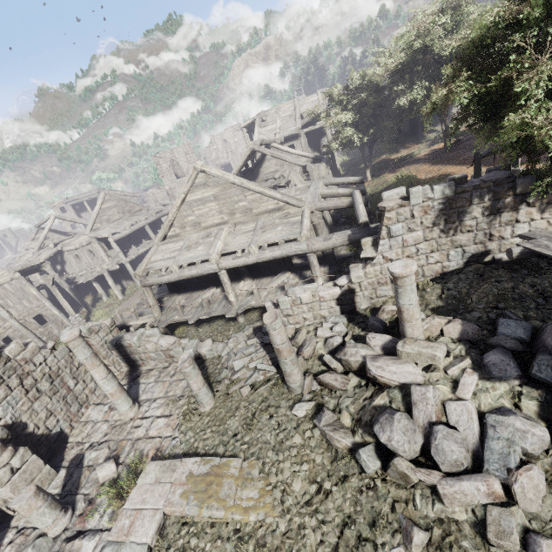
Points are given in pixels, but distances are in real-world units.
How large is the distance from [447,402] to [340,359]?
2.77 meters

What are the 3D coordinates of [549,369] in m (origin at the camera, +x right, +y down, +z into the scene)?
(5.38, 1.83, 5.48)

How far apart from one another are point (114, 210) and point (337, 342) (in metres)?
29.1

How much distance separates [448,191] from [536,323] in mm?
3939

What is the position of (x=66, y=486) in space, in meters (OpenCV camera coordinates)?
(-6.67, 6.69, 8.91)

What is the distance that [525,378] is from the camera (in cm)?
570

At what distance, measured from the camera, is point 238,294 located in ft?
46.0

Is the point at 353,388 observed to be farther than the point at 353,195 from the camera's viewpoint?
No

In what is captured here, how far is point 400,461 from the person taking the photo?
5.40m

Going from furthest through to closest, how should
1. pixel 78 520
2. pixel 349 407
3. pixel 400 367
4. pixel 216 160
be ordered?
pixel 216 160
pixel 78 520
pixel 349 407
pixel 400 367

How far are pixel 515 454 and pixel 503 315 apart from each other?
133 inches

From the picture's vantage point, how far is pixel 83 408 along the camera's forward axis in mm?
11564

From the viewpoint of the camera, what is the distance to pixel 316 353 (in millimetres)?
9191

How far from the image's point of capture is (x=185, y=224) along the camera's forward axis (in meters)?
14.8

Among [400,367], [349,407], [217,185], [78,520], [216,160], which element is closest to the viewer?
[400,367]

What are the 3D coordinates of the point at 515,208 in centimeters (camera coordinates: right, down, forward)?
(669, -189, 776)

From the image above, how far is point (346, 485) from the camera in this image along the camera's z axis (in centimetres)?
602

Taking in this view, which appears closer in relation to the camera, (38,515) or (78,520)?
(38,515)

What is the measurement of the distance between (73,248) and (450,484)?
3279 cm

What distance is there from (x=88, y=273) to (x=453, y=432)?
28.7 m

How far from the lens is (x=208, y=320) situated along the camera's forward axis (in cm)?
1584

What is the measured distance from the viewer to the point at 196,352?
12.5 m

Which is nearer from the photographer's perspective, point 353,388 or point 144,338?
point 353,388
